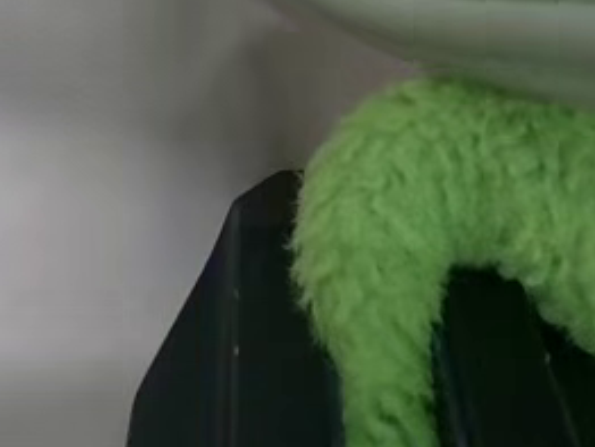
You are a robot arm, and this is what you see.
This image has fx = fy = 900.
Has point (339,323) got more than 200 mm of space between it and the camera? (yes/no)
No.
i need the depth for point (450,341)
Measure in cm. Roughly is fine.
The camera is 7 cm from point (450,341).
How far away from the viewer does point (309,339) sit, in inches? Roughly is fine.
3 in.
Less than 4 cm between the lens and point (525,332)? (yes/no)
No.
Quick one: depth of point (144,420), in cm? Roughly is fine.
Roughly 6 cm from the viewpoint.
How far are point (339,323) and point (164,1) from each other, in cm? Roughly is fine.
I get 5 cm.
